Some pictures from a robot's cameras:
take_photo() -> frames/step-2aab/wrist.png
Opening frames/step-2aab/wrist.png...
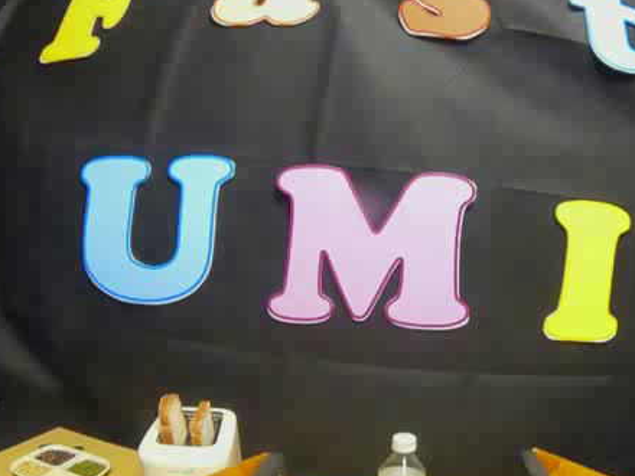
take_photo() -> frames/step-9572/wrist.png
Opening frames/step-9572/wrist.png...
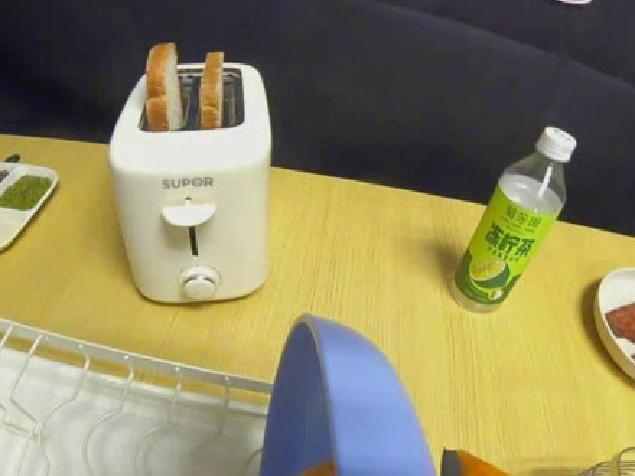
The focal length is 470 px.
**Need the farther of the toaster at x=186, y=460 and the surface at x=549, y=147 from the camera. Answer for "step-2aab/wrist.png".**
The surface at x=549, y=147.

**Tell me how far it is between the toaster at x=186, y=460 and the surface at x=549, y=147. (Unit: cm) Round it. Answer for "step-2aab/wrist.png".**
Around 83 cm.

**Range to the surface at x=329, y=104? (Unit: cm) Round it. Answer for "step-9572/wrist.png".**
Around 60 cm.

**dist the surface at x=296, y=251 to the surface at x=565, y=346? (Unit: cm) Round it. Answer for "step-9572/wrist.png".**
Around 30 cm.

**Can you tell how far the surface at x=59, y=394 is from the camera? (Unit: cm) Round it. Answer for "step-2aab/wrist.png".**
Around 86 cm.

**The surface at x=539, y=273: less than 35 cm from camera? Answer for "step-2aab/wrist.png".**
Nope.

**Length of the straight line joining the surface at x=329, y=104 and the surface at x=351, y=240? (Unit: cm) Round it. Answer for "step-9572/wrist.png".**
Around 22 cm.

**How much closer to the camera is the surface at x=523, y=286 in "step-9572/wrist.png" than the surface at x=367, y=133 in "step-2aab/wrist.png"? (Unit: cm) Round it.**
34 cm.

